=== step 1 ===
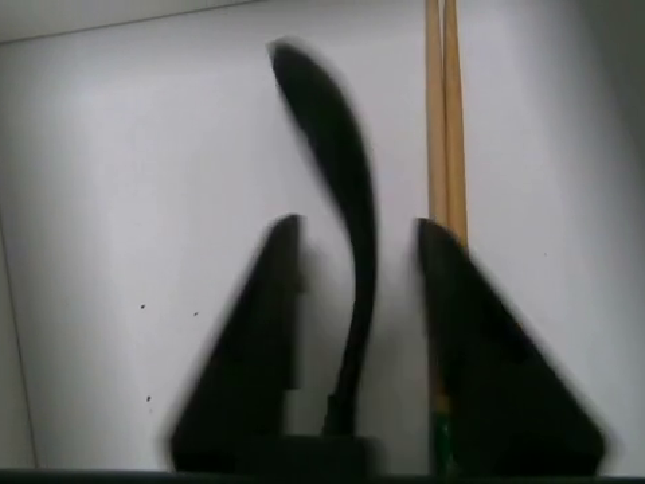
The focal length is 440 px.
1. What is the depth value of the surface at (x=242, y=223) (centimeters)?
14.9 cm.
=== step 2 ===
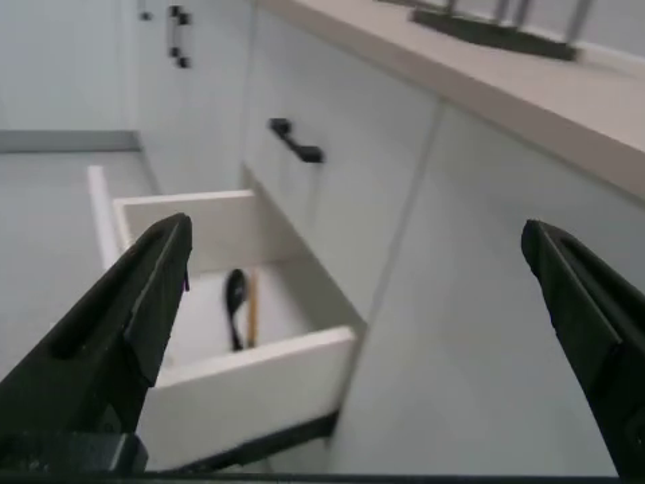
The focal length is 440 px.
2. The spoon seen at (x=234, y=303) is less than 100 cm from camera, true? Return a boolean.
true
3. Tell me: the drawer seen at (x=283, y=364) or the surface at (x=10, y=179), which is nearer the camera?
Closer: the drawer seen at (x=283, y=364)
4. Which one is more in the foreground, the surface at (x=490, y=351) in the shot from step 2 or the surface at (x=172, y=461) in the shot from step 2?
The surface at (x=490, y=351) in the shot from step 2, it seems.
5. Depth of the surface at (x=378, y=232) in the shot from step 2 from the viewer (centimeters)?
Around 38.4 cm.
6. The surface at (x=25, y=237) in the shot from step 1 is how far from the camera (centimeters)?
It's about 14.6 cm away.
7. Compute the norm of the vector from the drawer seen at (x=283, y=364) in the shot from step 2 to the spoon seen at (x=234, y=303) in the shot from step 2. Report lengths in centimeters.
Around 21.5 cm.
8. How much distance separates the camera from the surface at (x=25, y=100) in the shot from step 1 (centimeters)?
Roughly 15.1 cm.
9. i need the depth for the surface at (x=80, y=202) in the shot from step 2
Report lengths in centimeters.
Its depth is about 140.7 cm.
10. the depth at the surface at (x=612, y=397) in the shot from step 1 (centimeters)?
Depth: 14.9 cm.
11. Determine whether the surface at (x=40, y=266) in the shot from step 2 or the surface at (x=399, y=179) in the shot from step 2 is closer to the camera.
Closer: the surface at (x=399, y=179) in the shot from step 2
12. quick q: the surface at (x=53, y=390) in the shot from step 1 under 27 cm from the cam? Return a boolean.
true
